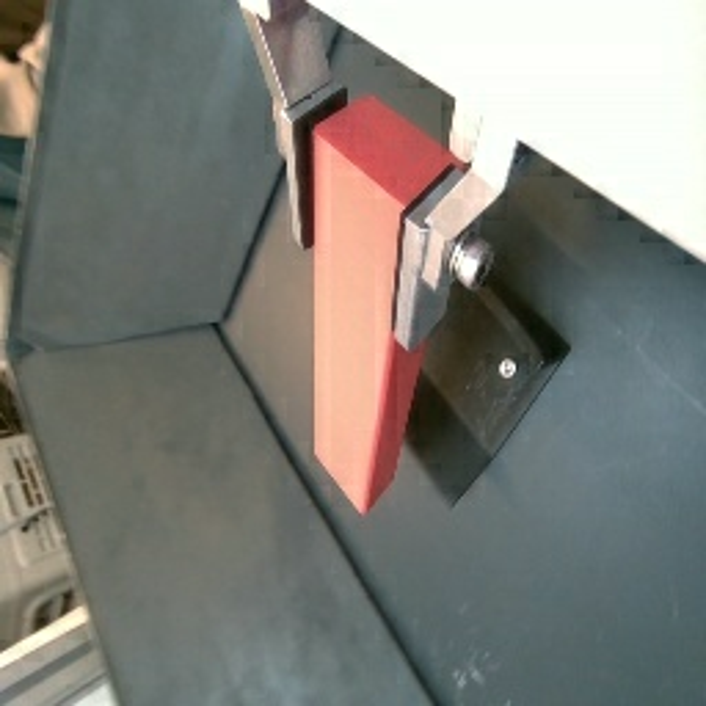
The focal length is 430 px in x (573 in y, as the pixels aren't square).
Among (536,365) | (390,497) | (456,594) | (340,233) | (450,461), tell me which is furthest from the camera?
(390,497)

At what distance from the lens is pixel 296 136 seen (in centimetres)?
12.5

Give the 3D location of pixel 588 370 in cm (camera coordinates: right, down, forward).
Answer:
(15.4, 0.9, 27.0)

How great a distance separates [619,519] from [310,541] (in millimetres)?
243

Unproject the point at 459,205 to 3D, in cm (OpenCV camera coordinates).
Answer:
(2.7, -2.6, 10.0)

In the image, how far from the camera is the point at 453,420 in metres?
0.32

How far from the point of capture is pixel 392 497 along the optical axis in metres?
0.36

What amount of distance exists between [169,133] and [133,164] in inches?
1.76

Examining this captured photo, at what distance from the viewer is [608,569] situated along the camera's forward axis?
270mm

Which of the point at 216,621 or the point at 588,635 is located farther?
the point at 216,621

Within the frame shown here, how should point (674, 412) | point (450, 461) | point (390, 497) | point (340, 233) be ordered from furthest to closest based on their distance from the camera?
1. point (390, 497)
2. point (450, 461)
3. point (674, 412)
4. point (340, 233)

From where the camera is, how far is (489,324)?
0.30m

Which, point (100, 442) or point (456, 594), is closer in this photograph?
point (456, 594)

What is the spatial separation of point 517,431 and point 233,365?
294 millimetres

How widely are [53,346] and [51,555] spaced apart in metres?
0.69

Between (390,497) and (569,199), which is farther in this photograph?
(390,497)

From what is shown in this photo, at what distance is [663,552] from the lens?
25.2 centimetres

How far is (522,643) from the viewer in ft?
1.00

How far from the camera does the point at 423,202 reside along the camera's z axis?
0.11m

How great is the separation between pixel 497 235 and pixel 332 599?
261 millimetres

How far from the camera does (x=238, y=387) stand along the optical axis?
0.45 meters

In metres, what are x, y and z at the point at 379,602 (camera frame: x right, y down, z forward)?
(0.030, 0.165, 0.376)

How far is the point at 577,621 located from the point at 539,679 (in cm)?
4.5
